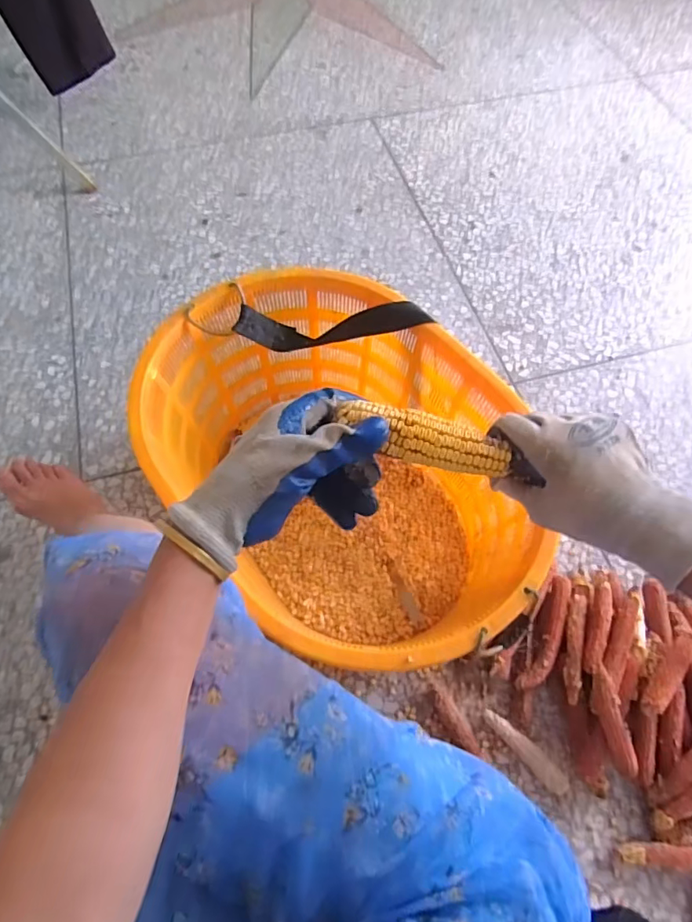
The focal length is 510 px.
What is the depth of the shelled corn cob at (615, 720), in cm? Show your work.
Edges: (595, 666), (630, 779)
Physical size ≈ 17.3 cm
Apparent size = √((630 - 595)² + (779 - 666)²) = 118 px
Depth = focal length · physical size / apparent size = 510 · 17.3 / 118 = 74.8 cm
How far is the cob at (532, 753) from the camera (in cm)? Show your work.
Edges: (486, 708), (566, 795)
Physical size ≈ 18.3 cm
Apparent size = √((566 - 486)² + (795 - 708)²) = 118 px
Depth = focal length · physical size / apparent size = 510 · 18.3 / 118 = 79.1 cm
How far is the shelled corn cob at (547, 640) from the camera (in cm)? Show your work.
Edges: (567, 577), (529, 690)
Physical size ≈ 20.2 cm
Apparent size = √((567 - 529)² + (690 - 577)²) = 119 px
Depth = focal length · physical size / apparent size = 510 · 20.2 / 119 = 86.6 cm
